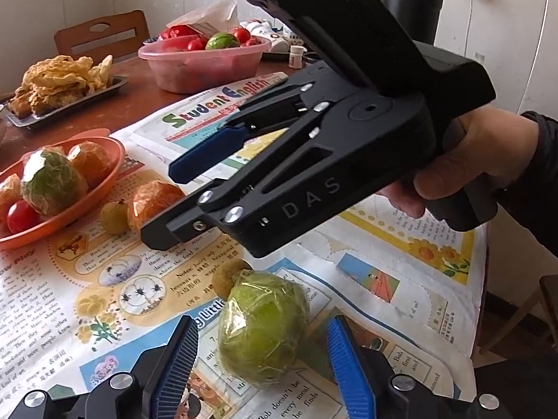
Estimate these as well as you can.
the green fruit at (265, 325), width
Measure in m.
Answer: Approx. 0.034 metres
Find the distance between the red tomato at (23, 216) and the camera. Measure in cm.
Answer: Approx. 17.5 centimetres
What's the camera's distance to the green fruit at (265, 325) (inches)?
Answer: Approx. 4.5 inches
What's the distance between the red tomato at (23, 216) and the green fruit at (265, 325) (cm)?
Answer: Approx. 19.5 centimetres
